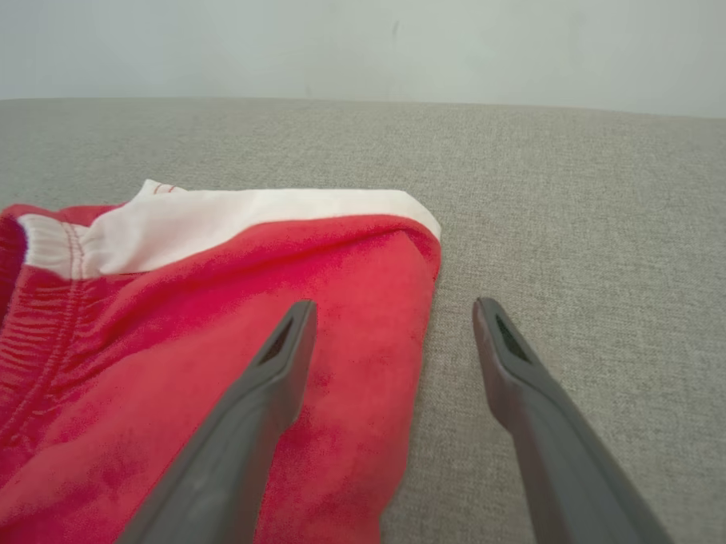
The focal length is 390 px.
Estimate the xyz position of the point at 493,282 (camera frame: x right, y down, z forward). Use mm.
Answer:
(56, 4, 162)

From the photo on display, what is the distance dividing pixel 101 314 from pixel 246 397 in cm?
9.2

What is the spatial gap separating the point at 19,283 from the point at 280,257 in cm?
8.3

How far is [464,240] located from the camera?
0.594ft

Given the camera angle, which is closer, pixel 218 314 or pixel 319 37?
pixel 218 314

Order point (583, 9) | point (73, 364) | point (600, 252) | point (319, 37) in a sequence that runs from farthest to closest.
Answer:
point (319, 37) → point (583, 9) → point (600, 252) → point (73, 364)

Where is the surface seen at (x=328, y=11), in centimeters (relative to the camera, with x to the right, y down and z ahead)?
(-3.5, -27.4, 43.3)

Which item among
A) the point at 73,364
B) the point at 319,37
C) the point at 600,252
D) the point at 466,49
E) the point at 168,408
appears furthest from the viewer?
the point at 319,37

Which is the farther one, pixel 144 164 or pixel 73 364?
pixel 144 164

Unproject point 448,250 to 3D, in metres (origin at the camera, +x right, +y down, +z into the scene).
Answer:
(0.040, -0.010, 0.178)

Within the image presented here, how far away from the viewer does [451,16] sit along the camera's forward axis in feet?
1.293

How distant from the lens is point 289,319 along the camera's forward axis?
0.102m

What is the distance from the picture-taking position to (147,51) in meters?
0.538

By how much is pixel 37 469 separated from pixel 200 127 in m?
0.257

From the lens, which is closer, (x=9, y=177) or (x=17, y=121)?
(x=9, y=177)

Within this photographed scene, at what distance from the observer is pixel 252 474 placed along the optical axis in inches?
2.73

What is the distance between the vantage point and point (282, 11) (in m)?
0.450

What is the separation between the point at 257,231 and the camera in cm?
15.1

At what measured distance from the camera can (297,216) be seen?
15.5 centimetres

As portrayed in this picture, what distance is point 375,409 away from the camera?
0.106 metres

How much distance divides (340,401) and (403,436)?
0.069ft

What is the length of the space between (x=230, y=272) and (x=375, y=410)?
0.077m

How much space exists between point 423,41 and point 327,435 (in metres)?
0.434
